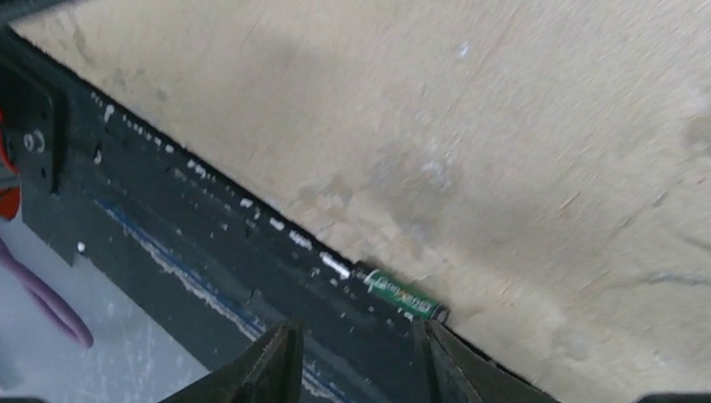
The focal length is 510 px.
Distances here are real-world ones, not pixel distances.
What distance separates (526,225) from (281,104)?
114mm

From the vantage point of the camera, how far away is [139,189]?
0.964ft

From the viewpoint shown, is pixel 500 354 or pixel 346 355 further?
pixel 346 355

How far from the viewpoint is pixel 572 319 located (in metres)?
0.172

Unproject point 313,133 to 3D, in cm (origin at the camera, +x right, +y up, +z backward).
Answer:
(-1.8, 2.8, -21.7)

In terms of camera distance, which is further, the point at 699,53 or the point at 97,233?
the point at 97,233

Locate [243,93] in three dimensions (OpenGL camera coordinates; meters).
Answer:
(-0.051, 0.048, -0.235)

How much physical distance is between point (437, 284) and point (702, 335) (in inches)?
3.49

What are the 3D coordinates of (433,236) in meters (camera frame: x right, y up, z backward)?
(0.030, -0.013, -0.195)

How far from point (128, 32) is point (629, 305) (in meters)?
0.262

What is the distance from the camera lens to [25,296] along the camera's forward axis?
41.4 cm

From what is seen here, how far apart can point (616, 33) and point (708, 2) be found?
2.2cm

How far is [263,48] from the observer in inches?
8.75

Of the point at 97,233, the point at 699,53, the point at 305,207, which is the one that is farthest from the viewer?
the point at 97,233

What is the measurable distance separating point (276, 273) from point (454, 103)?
0.120 m

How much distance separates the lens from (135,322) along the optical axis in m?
0.325

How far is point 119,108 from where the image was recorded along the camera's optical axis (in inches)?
11.50

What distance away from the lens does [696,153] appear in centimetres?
14.2

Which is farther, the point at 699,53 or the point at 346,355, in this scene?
the point at 346,355

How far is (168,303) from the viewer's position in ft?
0.976

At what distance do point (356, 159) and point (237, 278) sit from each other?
99 mm

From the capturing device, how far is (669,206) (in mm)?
148

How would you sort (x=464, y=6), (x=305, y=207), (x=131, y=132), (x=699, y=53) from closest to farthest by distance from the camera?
(x=699, y=53)
(x=464, y=6)
(x=305, y=207)
(x=131, y=132)
